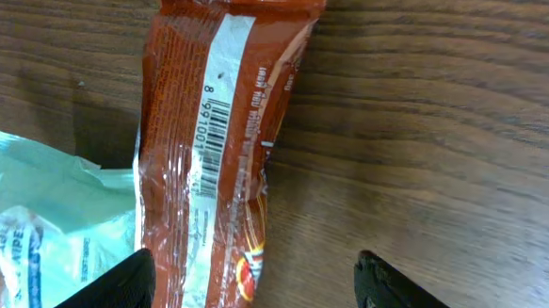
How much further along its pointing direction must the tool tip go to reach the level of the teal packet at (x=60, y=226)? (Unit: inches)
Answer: Roughly 0.7 inches.
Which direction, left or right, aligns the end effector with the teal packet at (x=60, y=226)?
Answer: Left.
